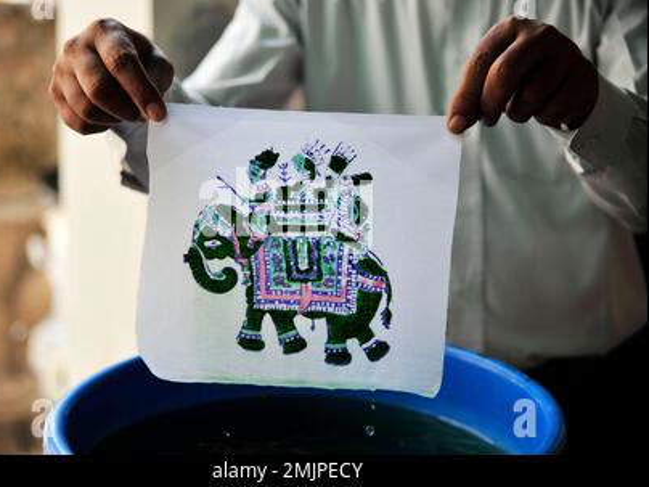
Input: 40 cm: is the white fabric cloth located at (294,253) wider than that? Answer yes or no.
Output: No
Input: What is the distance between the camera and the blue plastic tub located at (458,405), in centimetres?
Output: 127.8 cm
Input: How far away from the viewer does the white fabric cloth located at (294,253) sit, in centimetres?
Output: 119.0 cm
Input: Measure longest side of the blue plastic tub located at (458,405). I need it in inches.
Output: 16.9 in
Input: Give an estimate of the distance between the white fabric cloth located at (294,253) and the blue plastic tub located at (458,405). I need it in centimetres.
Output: 21.6 cm
